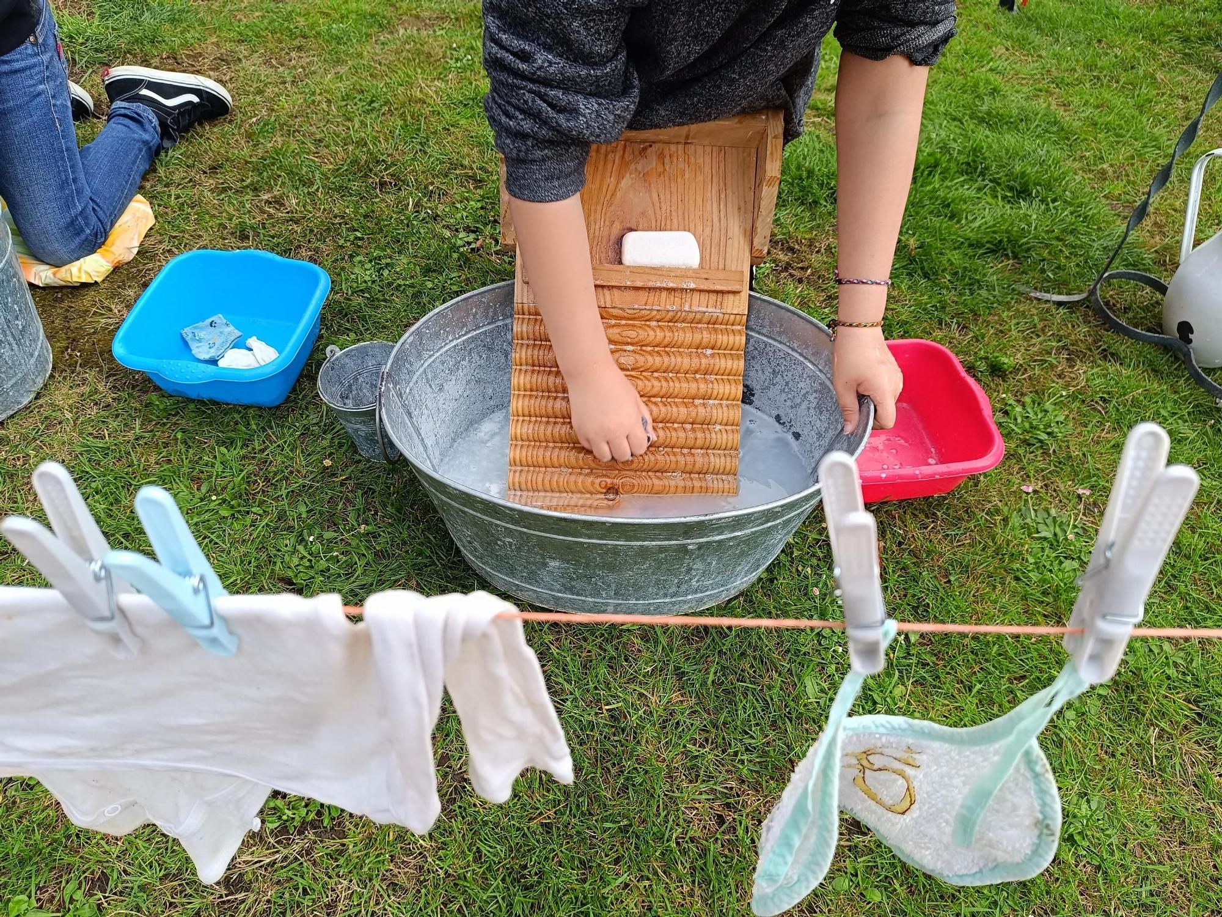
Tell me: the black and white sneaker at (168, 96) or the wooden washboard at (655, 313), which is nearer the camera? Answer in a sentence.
Between the wooden washboard at (655, 313) and the black and white sneaker at (168, 96), the nearer to the camera turns out to be the wooden washboard.
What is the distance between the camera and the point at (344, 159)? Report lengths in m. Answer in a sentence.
The depth of the point at (344, 159) is 1.653 m.
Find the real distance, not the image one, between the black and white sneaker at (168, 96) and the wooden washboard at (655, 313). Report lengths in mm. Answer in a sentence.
The vector from the black and white sneaker at (168, 96) to the wooden washboard at (655, 313) has a length of 1018 mm.
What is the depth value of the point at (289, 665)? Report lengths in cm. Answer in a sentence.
From where the picture was taken, the point at (289, 665) is about 65.2 cm away.
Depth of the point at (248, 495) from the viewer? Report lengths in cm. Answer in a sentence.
The point at (248, 495) lies at roughly 122.8 cm from the camera.
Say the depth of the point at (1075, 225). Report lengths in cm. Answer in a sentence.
From where the picture was taken, the point at (1075, 225) is about 162.3 cm away.
